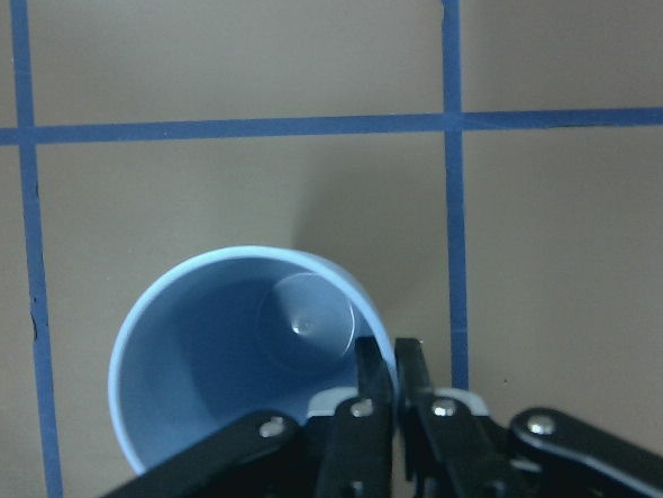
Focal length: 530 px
camera-to-cup near (197, 368) distance: 18.7 centimeters
closer: the surface at (550, 452) or the surface at (126, 259): the surface at (550, 452)
the cup near (197, 368) / the surface at (369, 169) distance: 15.3 centimeters
dist the surface at (126, 259) to the surface at (551, 250): 24.1 centimeters
distance between the surface at (584, 241) and the surface at (611, 142): 5.6 centimeters
distance the surface at (550, 452) to the surface at (571, 277): 21.4 centimeters
the surface at (611, 142) range from camera: 28.4 centimeters
viewer distance to the surface at (551, 250): 29.0 centimeters
